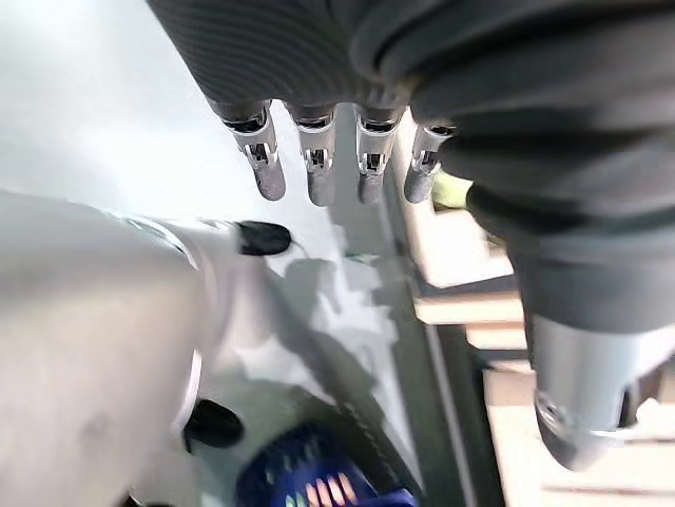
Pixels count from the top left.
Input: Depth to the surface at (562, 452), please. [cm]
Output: I'd estimate 9.6 cm.
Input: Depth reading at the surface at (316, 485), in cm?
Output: Close to 45.2 cm.
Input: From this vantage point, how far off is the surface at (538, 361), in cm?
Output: Depth: 8.5 cm.
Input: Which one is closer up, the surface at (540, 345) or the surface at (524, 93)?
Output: The surface at (524, 93) is the nearer one.
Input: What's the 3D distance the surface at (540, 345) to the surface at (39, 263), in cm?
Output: Somewhere around 20.1 cm.
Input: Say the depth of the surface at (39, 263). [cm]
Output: I'd estimate 15.1 cm.
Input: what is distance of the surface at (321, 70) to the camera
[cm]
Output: Estimated at 7.2 cm.
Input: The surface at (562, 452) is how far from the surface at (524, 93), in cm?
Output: They're about 9.8 cm apart.
